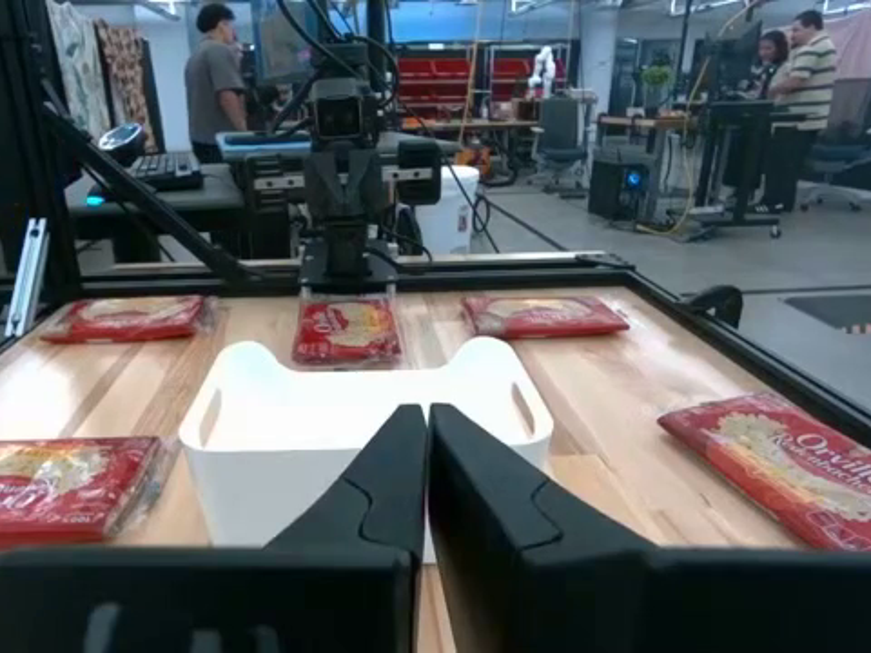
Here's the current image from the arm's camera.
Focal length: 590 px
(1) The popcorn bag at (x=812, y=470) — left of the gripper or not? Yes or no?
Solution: no
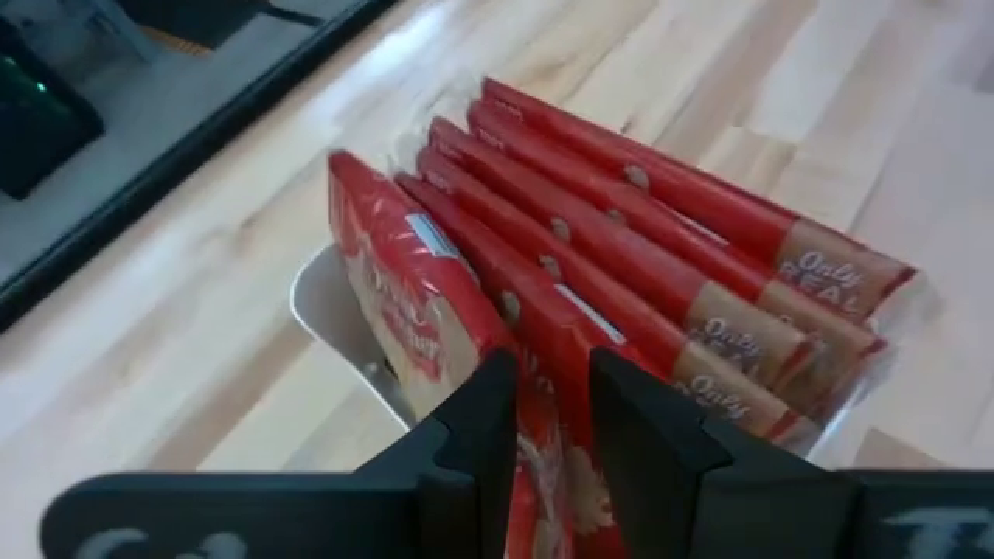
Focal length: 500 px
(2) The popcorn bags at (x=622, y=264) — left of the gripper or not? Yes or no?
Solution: no
